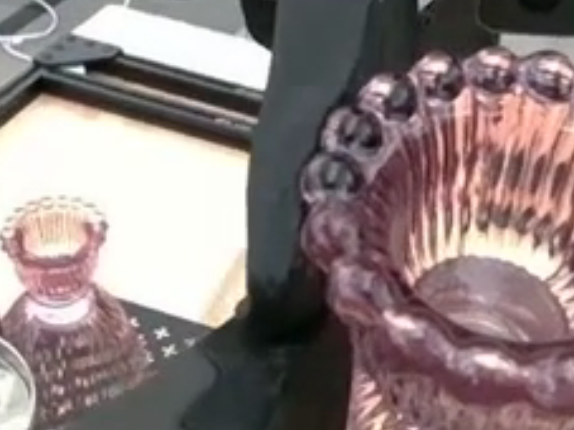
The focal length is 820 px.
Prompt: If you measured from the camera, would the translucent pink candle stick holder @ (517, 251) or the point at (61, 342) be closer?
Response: translucent pink candle stick holder @ (517, 251)

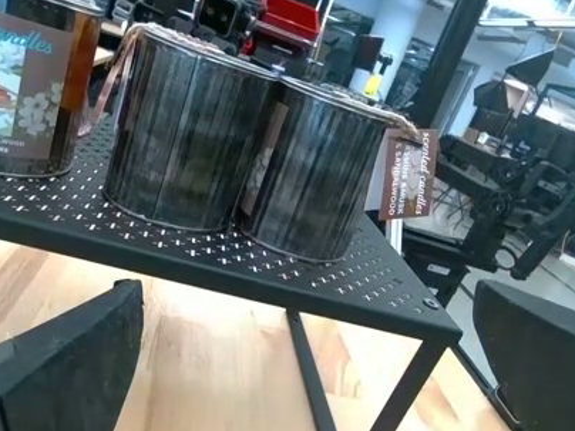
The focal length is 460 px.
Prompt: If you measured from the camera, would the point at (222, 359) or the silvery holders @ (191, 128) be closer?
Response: silvery holders @ (191, 128)

